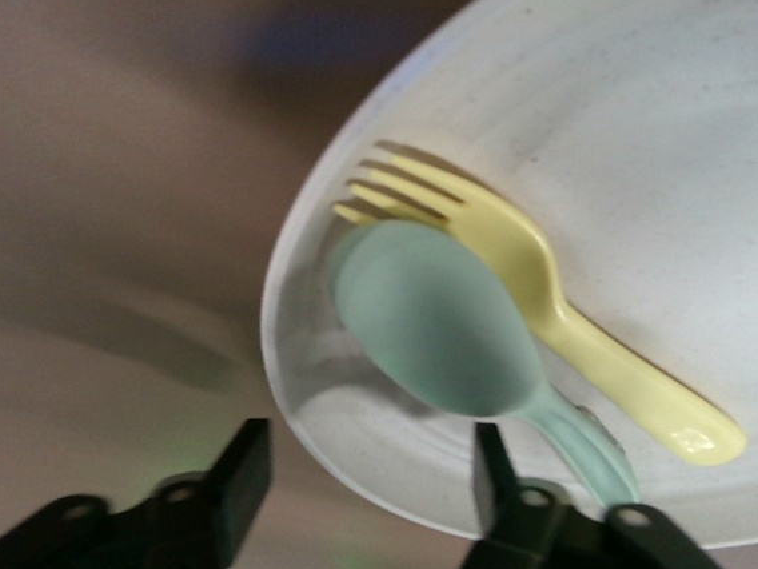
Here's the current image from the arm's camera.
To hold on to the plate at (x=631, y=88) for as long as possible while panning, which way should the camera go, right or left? right
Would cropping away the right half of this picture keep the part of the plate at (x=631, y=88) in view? no
